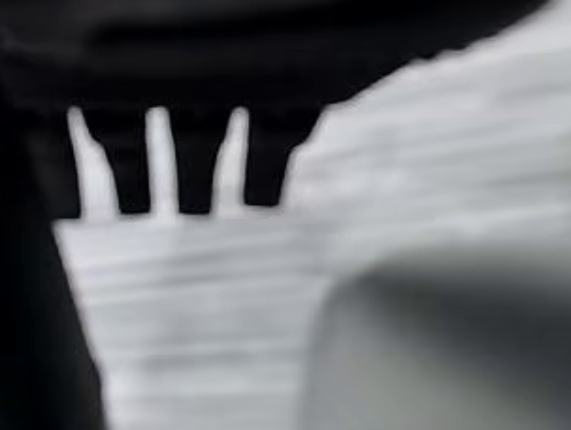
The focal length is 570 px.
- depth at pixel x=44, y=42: 2.3 inches
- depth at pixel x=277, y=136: 5.9 inches
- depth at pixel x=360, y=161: 24.5 inches
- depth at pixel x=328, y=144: 25.0 inches
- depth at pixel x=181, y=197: 6.2 inches
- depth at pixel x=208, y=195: 6.4 inches
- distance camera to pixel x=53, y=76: 2.6 inches
